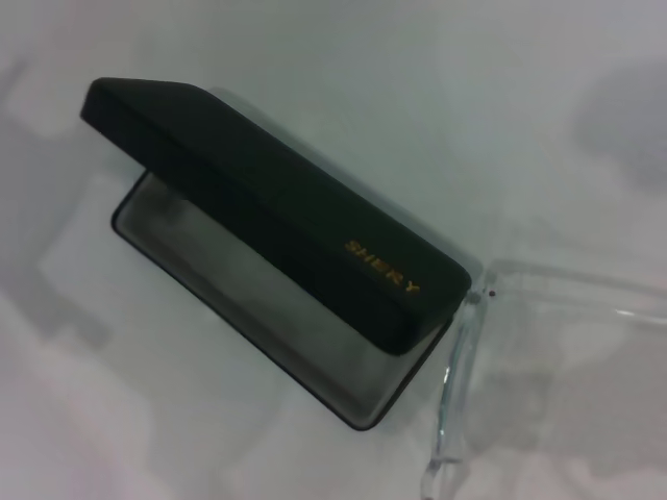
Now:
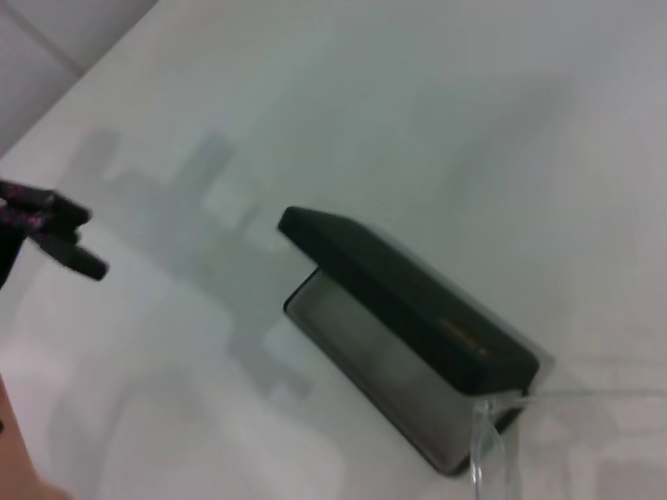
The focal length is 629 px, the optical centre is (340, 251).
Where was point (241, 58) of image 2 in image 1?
out of view
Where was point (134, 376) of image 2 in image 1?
out of view
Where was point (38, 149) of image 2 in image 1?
out of view
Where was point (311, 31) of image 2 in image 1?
out of view
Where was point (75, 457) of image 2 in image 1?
out of view
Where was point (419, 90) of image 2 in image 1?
out of view
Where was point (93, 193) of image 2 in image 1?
out of view
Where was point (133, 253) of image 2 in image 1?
out of view
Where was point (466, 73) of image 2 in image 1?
out of view
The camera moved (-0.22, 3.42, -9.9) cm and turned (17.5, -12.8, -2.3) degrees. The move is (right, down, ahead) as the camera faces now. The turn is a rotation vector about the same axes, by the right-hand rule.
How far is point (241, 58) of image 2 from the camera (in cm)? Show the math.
Match in image 1: out of view, so can't triangulate
Depth by eye ≈ 60.4 cm
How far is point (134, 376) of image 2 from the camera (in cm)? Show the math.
Match in image 1: out of view, so can't triangulate
Depth by eye ≈ 45.6 cm
